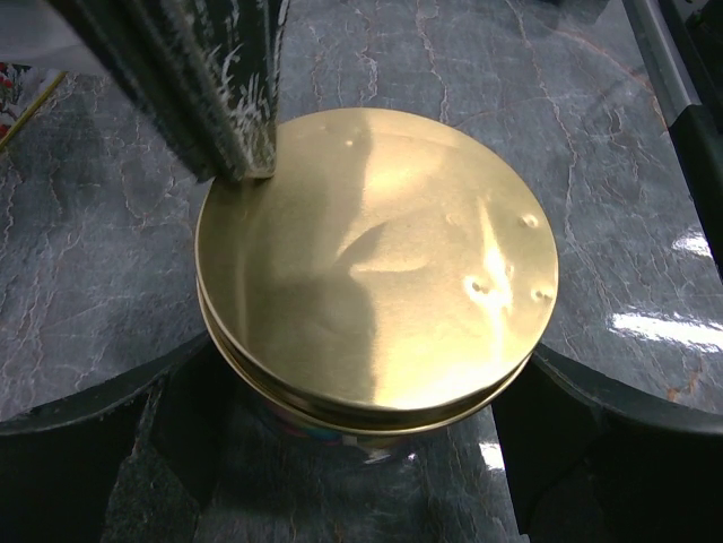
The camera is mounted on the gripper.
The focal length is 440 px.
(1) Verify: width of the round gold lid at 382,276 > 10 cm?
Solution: nope
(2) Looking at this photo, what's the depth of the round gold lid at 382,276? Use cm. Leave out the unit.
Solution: 9.1
